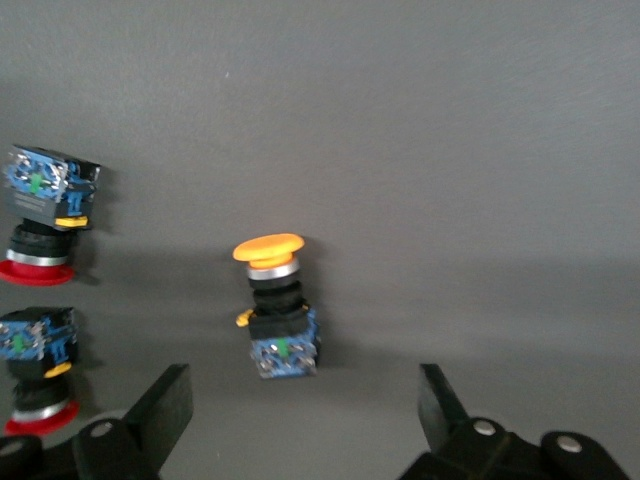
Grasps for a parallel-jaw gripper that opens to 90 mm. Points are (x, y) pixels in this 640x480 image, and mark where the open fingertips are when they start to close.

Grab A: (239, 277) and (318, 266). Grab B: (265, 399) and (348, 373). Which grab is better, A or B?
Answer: A

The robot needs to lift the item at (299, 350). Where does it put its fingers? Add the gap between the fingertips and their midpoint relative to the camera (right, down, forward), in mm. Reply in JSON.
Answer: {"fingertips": [[227, 306], [330, 295]], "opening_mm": 64, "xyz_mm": [-27, 36, 233]}

